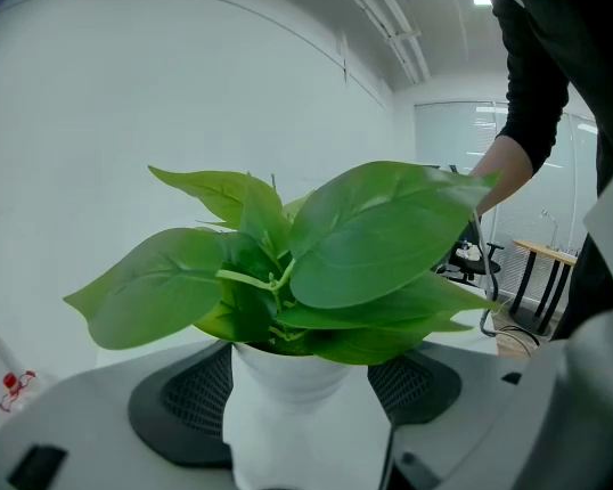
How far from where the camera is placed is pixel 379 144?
1709mm

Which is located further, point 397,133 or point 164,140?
point 397,133

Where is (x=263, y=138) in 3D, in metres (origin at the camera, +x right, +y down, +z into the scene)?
(-0.211, -0.546, 0.790)

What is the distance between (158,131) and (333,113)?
1132 mm

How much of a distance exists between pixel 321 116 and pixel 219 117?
72.1 cm

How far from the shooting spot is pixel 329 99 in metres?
1.071

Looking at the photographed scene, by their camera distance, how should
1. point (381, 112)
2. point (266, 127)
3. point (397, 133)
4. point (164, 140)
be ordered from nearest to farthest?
point (164, 140), point (266, 127), point (381, 112), point (397, 133)

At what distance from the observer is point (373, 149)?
1.603 metres

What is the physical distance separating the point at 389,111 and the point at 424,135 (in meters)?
0.588

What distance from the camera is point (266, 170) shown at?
83.4 cm

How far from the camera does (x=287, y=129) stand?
0.878 metres

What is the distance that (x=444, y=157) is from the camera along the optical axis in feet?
5.750

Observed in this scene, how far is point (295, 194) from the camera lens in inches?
39.17

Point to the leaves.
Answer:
(369, 241)

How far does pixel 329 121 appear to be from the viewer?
1104 mm

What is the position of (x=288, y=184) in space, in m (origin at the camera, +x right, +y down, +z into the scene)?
(-0.098, -0.348, 0.950)

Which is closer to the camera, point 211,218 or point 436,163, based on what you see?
point 211,218

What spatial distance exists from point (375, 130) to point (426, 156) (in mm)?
943
